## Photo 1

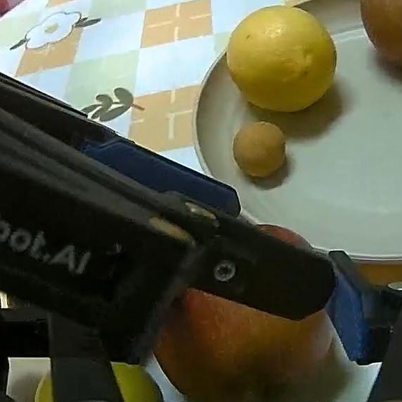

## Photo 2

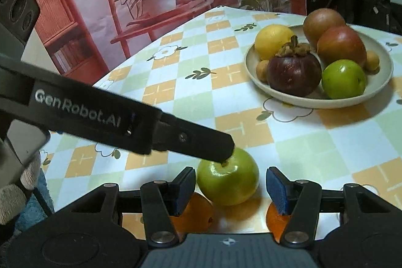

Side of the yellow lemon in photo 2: right.
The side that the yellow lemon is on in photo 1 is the right.
